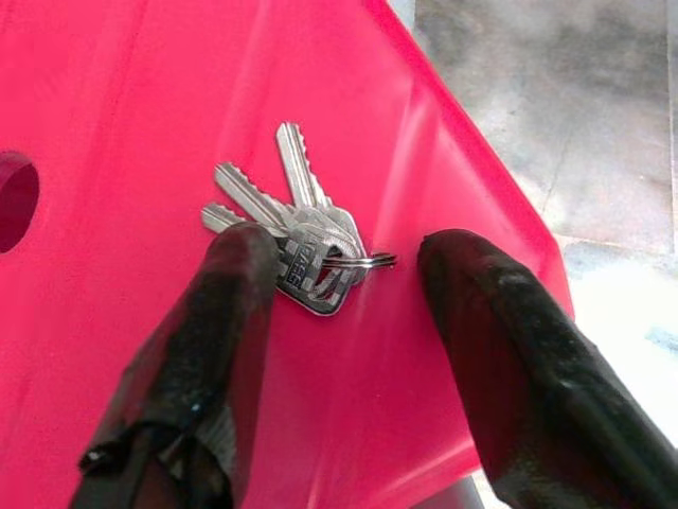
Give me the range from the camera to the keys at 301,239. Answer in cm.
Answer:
The keys at 301,239 lies at roughly 10.5 cm from the camera.
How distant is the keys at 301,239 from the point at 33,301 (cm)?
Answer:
A straight line from the point at 33,301 to the keys at 301,239 would be 7.8 cm long.
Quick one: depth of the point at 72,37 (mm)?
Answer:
In camera coordinates, the point at 72,37 has a depth of 127 mm.
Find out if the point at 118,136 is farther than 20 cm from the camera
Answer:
No.
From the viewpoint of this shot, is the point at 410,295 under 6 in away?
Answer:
Yes.
